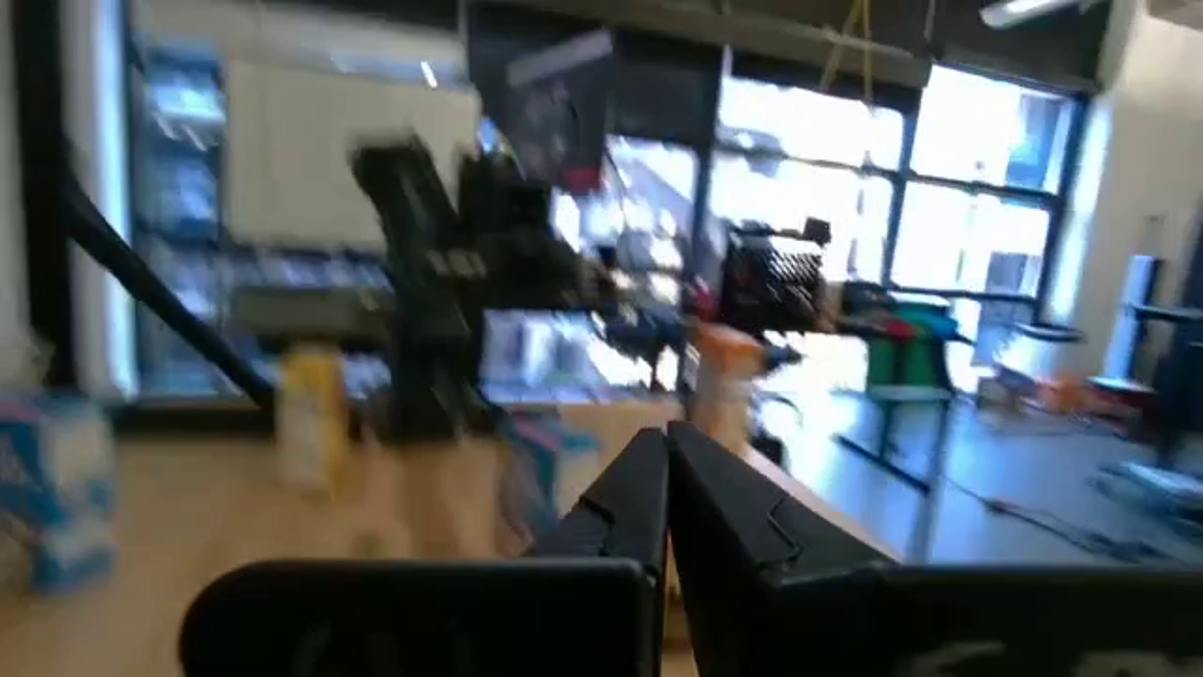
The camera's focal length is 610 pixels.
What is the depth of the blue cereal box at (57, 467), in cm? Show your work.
True size ≈ 12.9 cm
Edge pixels: (57, 395), (57, 591)
Apparent size = 591 - 395 = 196 px
Distance = focal length · true size / apparent size = 610 · 12.9 / 196 = 40.1 cm
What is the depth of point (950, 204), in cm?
421.8
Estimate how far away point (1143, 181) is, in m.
4.128
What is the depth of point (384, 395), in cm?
76.6
